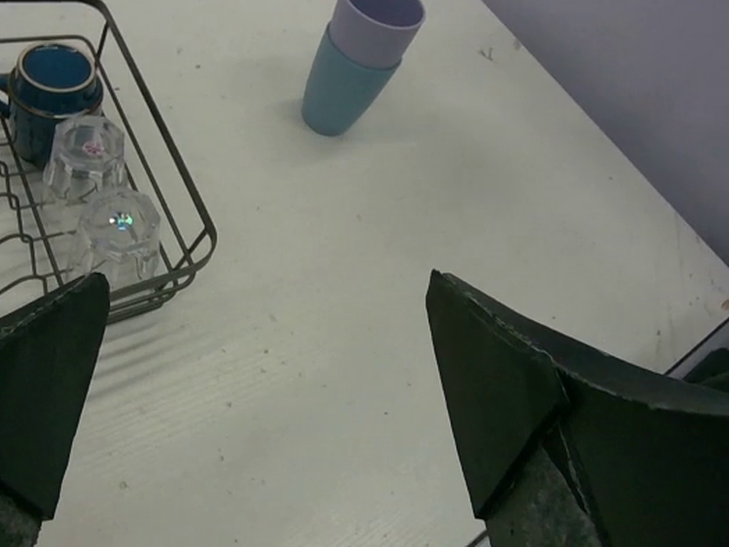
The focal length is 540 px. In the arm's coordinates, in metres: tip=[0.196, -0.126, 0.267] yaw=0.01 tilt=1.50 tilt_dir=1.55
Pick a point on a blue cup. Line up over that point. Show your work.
Blue cup: at (53, 86)
Spot straight below the gripper: (154, 489)
Error right in the image ≈ -0.112 m
Error up in the image ≈ 0.221 m
Image right, in the arm's axes = (cos(yaw), sin(yaw)) = (cos(0.01), sin(0.01)) = (1.000, 0.010)
Image up, in the arm's axes = (-sin(yaw), cos(yaw)) = (-0.010, 1.000)
Move = error right × image right + error up × image up = -0.112 × (1.000, 0.010) + 0.221 × (-0.010, 1.000) = (-0.114, 0.220) m
New position = tip + move = (0.196, -0.126) + (-0.114, 0.220) = (0.082, 0.094) m
Distance to move = √((-0.114)² + 0.220²) = 0.248 m
Lined up already (within 0.02 m)? 0.248 ≥ 0.02, so no
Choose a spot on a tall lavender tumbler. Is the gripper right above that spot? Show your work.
Tall lavender tumbler: at (356, 46)
Spot straight below the gripper: (154, 489)
Error right in the image ≈ 0.111 m
Error up in the image ≈ 0.335 m
Image right, in the arm's axes = (cos(yaw), sin(yaw)) = (cos(0.01), sin(0.01)) = (1.000, 0.010)
Image up, in the arm's axes = (-sin(yaw), cos(yaw)) = (-0.010, 1.000)
Move = error right × image right + error up × image up = 0.111 × (1.000, 0.010) + 0.335 × (-0.010, 1.000) = (0.108, 0.336) m
New position = tip + move = (0.196, -0.126) + (0.108, 0.336) = (0.304, 0.210) m
Distance to move = √(0.108² + 0.336²) = 0.353 m
Lined up (within 0.02 m)? 0.353 ≥ 0.02, so no
